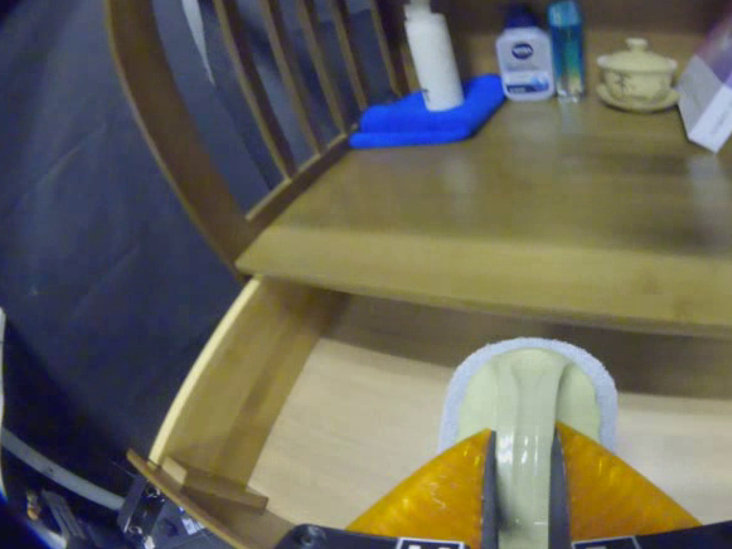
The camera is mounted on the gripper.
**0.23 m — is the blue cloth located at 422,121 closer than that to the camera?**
no

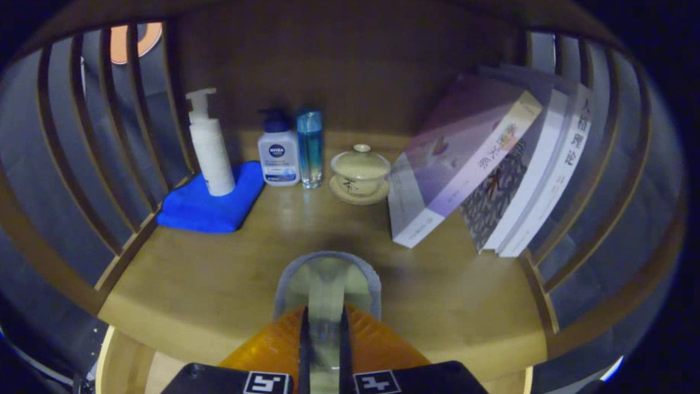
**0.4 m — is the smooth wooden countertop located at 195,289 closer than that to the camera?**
yes

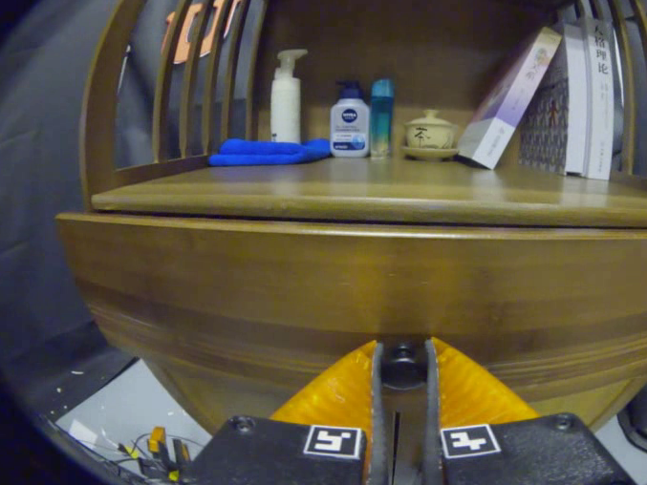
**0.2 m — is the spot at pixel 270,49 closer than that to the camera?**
no

